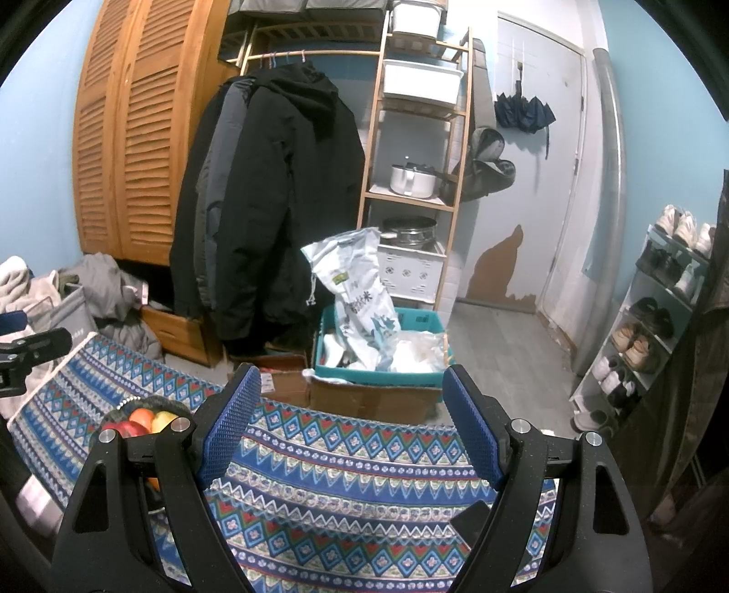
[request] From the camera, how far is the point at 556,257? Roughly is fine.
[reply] 151 centimetres.
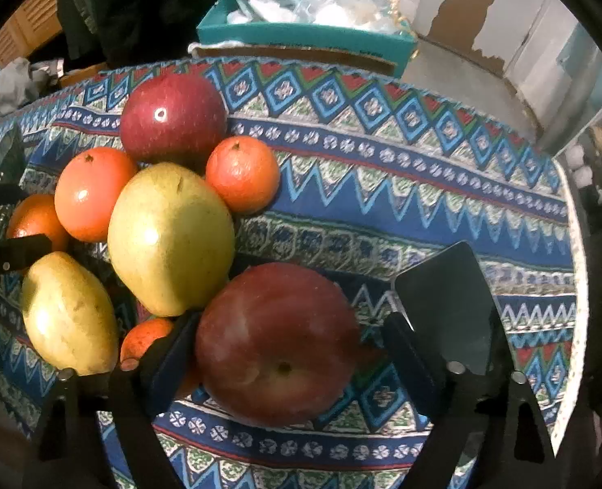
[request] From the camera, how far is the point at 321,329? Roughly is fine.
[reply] 8 centimetres.
